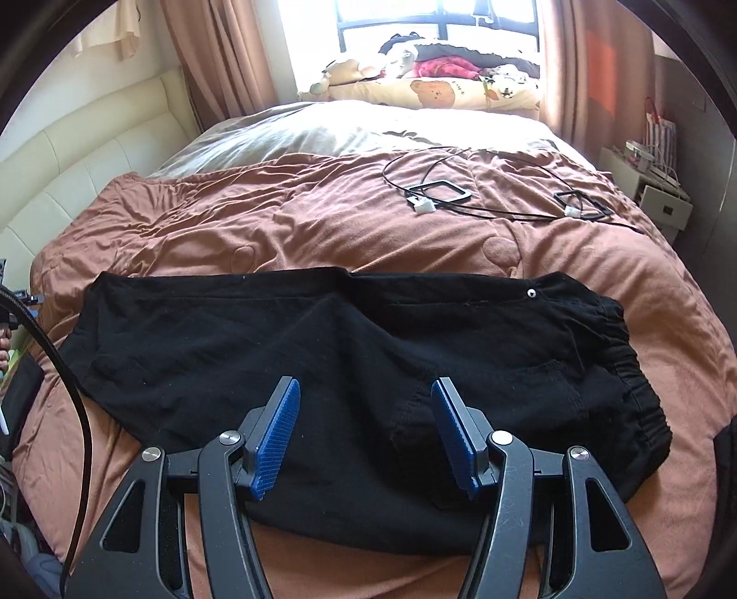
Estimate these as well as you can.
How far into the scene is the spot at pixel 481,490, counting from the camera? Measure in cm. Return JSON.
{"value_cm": 6.4}
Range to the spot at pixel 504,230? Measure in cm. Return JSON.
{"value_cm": 34.5}
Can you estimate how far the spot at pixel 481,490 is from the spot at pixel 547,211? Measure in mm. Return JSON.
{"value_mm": 455}
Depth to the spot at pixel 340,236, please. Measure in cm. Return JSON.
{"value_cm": 39.1}
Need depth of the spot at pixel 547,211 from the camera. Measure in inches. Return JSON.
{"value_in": 14.8}
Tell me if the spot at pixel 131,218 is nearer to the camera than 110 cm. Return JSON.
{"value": true}
